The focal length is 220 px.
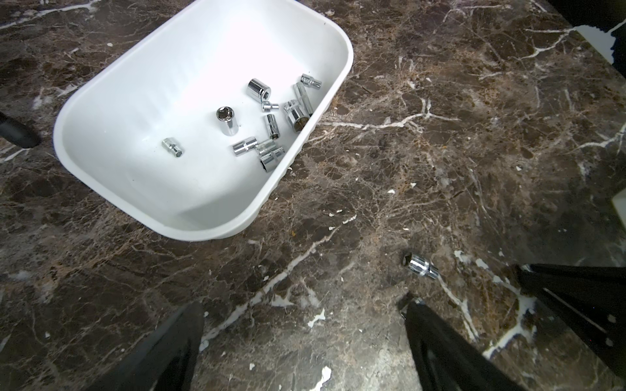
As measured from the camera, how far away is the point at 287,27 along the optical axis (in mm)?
247

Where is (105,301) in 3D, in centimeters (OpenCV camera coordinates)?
(-16.4, 8.6, 17.8)

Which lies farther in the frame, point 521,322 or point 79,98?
point 521,322

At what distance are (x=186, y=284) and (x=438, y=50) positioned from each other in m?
0.437

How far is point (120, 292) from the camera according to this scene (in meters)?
0.182

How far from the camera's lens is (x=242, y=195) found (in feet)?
0.714

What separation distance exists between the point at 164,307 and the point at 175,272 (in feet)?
0.086

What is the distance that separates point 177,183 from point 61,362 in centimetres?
14.7

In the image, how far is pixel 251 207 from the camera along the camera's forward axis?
0.496ft

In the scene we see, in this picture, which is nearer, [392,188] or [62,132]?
[62,132]

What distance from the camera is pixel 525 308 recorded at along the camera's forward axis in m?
0.216

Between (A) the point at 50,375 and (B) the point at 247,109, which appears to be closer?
(A) the point at 50,375

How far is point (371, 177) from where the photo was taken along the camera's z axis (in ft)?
0.812

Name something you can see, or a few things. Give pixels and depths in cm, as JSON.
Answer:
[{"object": "stray socket", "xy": [420, 267], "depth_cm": 20.6}]

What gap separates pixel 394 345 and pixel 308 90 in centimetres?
26.4

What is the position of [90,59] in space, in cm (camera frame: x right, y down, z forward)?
(-25.6, -14.4, 25.8)

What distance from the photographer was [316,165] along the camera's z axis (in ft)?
0.803

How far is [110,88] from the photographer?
7.09 inches
